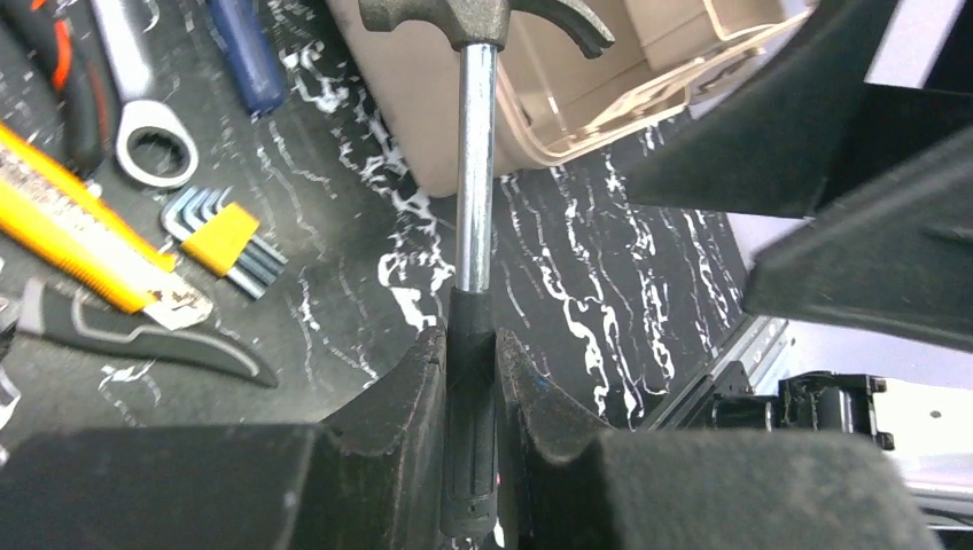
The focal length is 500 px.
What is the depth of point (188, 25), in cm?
25.4
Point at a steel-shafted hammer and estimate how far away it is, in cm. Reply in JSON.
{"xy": [474, 172], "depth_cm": 12.4}
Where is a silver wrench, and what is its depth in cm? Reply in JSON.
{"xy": [149, 138], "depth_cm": 22.9}
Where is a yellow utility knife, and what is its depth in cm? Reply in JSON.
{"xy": [80, 229], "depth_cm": 19.6}
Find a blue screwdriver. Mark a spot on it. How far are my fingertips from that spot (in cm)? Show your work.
Where the fingertips would meet: at (469, 339), depth ~ 14.9 cm
Blue screwdriver: at (247, 57), depth ~ 25.7 cm
Ahead = object depth - fingertip depth = 25.7 - 14.9 = 10.8 cm
Right of the fingertips ~ -11.8 cm
Down from the fingertips ~ -13.4 cm
Total distance = sqrt(ahead**2 + right**2 + down**2) = sqrt(10.8**2 + (-11.8)**2 + (-13.4)**2) = 20.9 cm
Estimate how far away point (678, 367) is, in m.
0.503
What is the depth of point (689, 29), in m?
0.293
